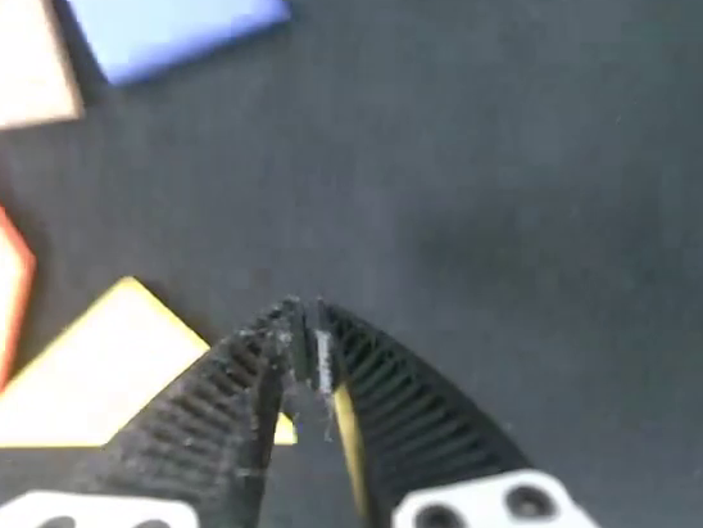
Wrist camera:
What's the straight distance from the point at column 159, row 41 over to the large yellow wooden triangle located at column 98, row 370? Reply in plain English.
The estimated distance from the large yellow wooden triangle located at column 98, row 370 to the point at column 159, row 41 is 3.7 inches.
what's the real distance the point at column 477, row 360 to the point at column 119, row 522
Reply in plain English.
The point at column 477, row 360 and the point at column 119, row 522 sit about 5.6 inches from each other.
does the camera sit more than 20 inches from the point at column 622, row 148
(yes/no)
no
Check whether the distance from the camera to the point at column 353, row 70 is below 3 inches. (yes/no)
no
